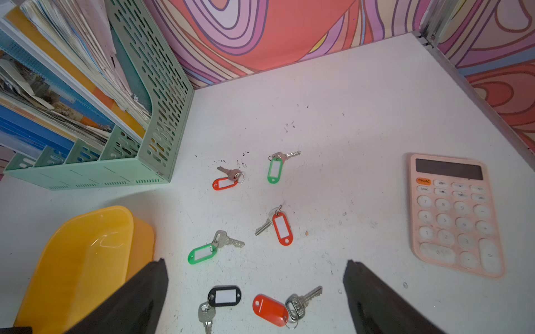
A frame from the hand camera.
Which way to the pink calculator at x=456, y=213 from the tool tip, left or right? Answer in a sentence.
To center on the pink calculator at x=456, y=213, the arm must translate right.

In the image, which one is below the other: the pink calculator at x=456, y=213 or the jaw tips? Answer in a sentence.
The jaw tips appear below the pink calculator at x=456, y=213 in the image.

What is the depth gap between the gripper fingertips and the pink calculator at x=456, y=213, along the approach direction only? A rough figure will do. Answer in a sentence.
For the fingertips to be even with the pink calculator at x=456, y=213, the arm must advance 13 cm.

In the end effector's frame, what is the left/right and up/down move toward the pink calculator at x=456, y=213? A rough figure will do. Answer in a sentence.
In the gripper's frame, pointing the fingers straight at the pink calculator at x=456, y=213 calls for a shift of 26 cm right and 7 cm down.

